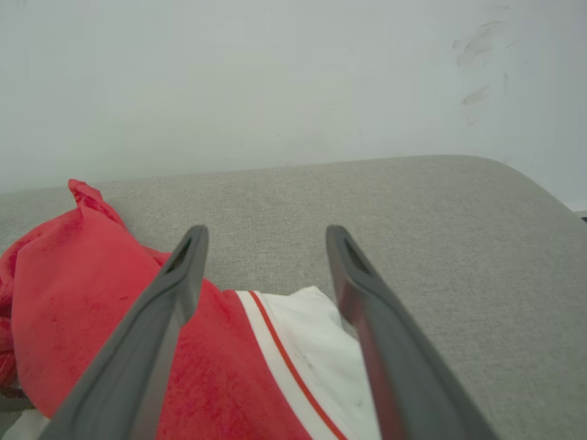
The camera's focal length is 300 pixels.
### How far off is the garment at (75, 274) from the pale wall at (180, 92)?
41.4 cm

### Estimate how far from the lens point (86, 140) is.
55.1 cm

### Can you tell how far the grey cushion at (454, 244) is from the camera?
29.7 cm

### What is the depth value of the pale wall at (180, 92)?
51.5 cm

